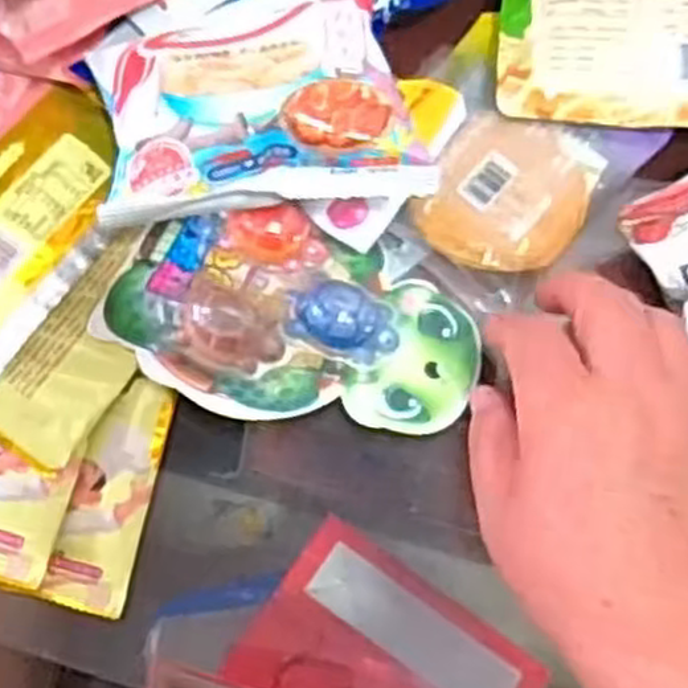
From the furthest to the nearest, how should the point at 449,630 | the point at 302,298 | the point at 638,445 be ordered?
the point at 449,630
the point at 302,298
the point at 638,445

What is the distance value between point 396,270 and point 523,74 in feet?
0.333

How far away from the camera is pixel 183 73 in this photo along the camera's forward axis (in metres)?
0.347

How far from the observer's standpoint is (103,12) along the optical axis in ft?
1.302

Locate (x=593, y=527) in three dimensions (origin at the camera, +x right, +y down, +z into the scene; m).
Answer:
(0.081, 0.060, 0.327)

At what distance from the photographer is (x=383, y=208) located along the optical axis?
0.411 meters

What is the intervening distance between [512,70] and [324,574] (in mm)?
392

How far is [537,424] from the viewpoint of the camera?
1.127ft

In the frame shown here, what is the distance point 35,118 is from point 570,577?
28.0 cm

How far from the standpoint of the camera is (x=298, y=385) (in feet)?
1.293

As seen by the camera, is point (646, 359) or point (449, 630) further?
point (449, 630)

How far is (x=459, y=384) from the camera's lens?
1.335 ft

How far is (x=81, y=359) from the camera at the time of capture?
37.4cm

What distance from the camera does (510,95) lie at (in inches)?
16.87

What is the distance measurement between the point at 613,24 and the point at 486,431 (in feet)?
0.639

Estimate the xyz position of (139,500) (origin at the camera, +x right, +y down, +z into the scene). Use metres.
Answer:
(-0.080, 0.061, 0.373)

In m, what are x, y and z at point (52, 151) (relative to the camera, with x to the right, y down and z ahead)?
(-0.122, -0.081, 0.397)

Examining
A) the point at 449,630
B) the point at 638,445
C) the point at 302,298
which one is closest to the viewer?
the point at 638,445

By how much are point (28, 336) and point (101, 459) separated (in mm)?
56

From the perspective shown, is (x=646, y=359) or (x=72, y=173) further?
(x=72, y=173)

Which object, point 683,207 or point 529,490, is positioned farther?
point 683,207

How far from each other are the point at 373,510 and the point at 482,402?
36.3cm

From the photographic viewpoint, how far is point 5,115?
1.323 feet
